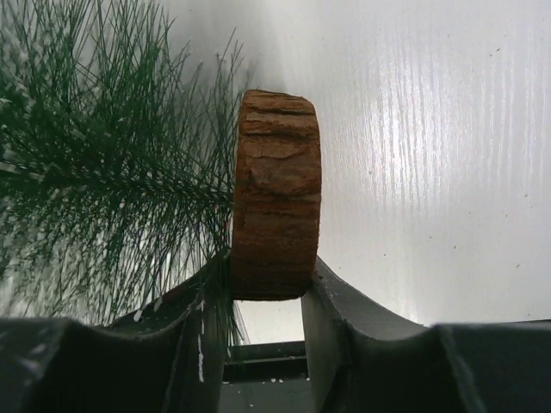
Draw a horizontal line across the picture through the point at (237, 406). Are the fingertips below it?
no
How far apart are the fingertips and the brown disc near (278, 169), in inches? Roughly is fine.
2
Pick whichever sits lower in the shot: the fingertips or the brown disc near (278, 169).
the fingertips
